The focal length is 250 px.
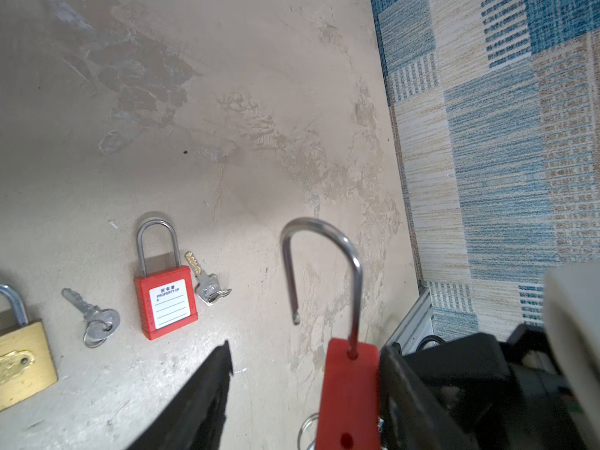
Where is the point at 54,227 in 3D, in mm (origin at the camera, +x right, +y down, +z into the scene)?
(-171, 2, 179)

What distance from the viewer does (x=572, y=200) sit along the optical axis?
0.436 metres

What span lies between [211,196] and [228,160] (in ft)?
0.145

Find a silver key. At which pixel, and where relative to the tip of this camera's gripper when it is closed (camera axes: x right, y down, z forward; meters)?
[91, 315], offset (-0.153, 0.014, 0.094)

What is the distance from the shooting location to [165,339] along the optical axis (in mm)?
225

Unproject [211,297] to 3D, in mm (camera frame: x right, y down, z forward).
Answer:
(-87, 67, 252)

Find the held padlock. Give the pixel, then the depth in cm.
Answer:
(348, 393), 9.4 cm

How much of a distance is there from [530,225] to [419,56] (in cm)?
40.5

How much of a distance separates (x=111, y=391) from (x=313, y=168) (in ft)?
1.010

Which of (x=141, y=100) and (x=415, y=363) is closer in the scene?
(x=415, y=363)

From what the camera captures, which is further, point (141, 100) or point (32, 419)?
point (141, 100)

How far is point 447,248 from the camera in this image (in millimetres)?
604

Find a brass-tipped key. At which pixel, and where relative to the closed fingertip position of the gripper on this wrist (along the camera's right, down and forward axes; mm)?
(205, 280), offset (-93, 2, 154)

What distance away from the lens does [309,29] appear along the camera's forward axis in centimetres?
38.5

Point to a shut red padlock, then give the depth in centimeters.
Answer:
(167, 304), 20.9 centimeters

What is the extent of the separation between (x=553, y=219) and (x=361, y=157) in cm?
37.4

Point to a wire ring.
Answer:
(302, 428)

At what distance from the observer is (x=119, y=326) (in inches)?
7.98

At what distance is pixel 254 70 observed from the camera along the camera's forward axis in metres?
0.307

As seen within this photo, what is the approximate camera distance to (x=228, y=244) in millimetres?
270

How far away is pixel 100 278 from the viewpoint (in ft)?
0.641

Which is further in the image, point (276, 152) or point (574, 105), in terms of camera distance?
point (574, 105)
